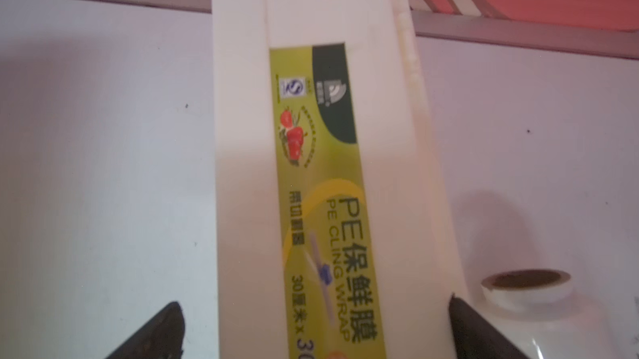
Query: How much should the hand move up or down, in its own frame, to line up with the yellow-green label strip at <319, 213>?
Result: 1.3 in up
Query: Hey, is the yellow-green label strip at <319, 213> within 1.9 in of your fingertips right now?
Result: yes
